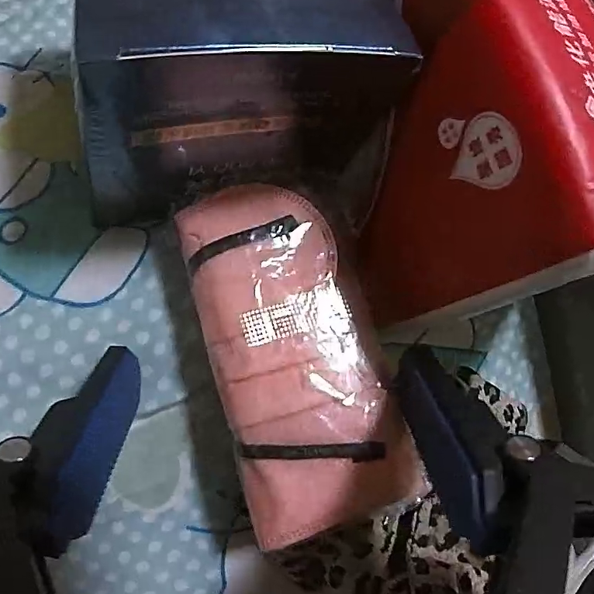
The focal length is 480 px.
Q: Hey, how wide's the pink pouch? Reply in plain English.
A: It measures about 0.040 metres.
Q: The dark box is how far from the camera? Reply in plain English.
A: Close to 0.086 metres.
